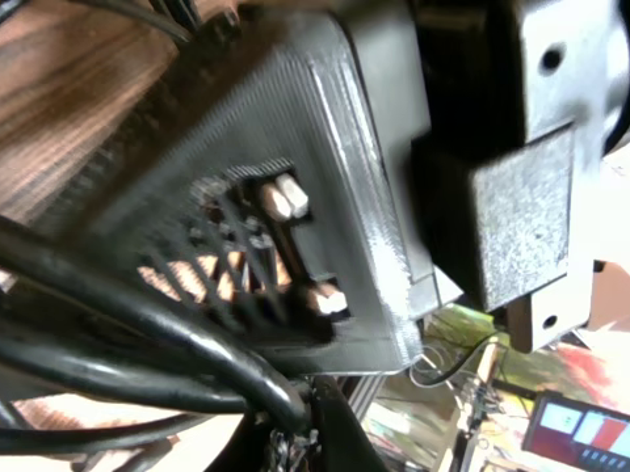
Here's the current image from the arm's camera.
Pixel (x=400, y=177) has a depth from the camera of 6.3 centimeters.
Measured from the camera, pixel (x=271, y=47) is 5.2 centimeters away.
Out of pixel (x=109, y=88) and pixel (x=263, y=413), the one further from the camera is pixel (x=109, y=88).
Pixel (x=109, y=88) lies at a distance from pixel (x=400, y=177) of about 12.2 centimeters.
